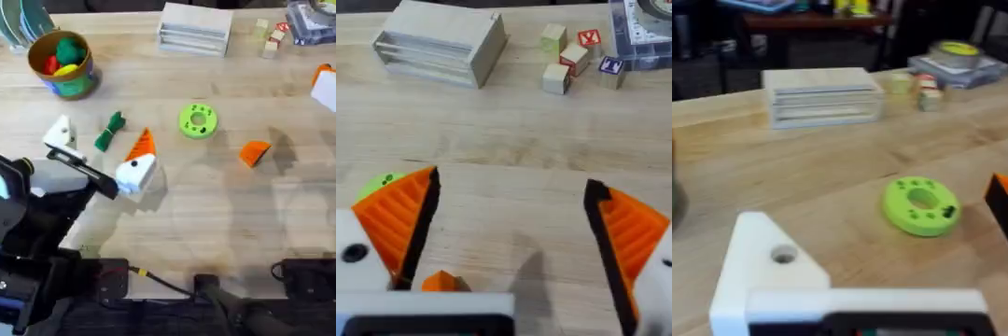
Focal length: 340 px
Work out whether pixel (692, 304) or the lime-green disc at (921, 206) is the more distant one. lime-green disc at (921, 206)
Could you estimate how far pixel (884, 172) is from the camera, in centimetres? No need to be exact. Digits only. 47
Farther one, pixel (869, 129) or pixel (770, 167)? pixel (869, 129)
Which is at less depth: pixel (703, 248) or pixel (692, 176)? pixel (703, 248)
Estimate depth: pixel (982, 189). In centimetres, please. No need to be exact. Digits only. 46
